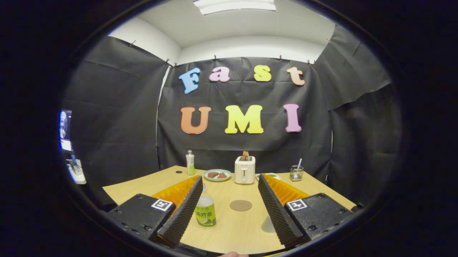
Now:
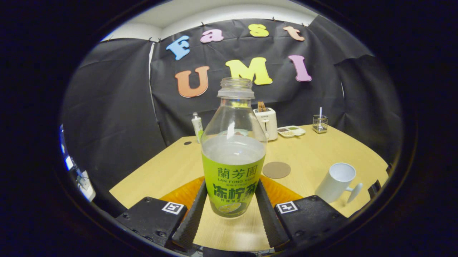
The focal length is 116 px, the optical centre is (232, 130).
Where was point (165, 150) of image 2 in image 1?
[158, 173]
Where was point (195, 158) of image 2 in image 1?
hidden
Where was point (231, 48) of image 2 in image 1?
[234, 91]
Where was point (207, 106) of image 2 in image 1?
[202, 145]
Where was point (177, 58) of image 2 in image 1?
[186, 91]
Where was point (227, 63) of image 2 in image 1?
[226, 108]
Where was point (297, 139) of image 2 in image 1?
hidden
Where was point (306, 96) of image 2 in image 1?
[293, 145]
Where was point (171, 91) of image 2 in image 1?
[175, 123]
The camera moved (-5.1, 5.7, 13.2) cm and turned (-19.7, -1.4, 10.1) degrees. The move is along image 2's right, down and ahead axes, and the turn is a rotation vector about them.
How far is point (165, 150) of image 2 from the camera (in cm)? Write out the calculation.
Same point in image 1: (158, 173)
Lens distortion: too large to triangulate
Depth ~ 62.6 cm
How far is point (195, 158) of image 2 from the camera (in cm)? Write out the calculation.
Same point in image 1: hidden, so can't triangulate
Depth ~ 48.2 cm
